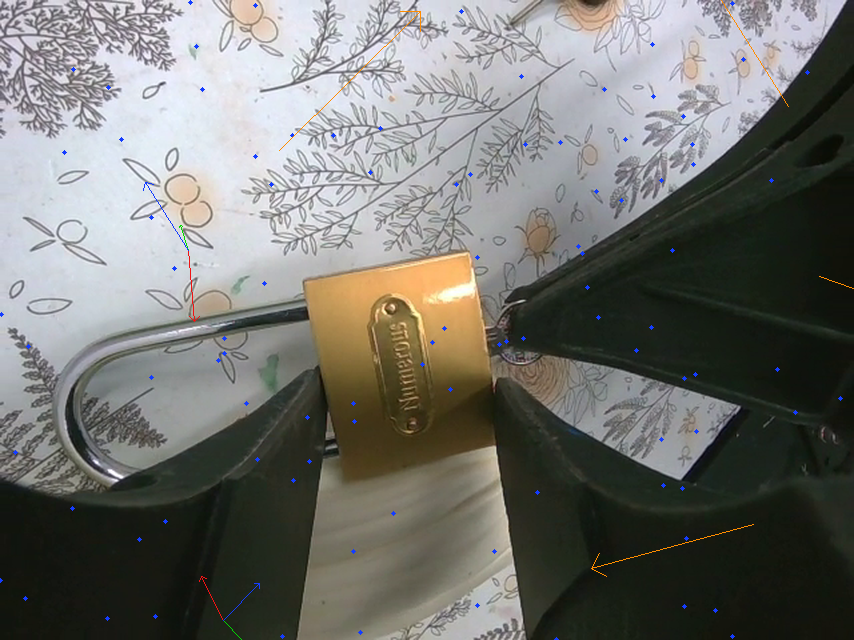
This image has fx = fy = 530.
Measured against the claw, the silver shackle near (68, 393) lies left.
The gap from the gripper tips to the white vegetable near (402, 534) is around 2.1 inches.
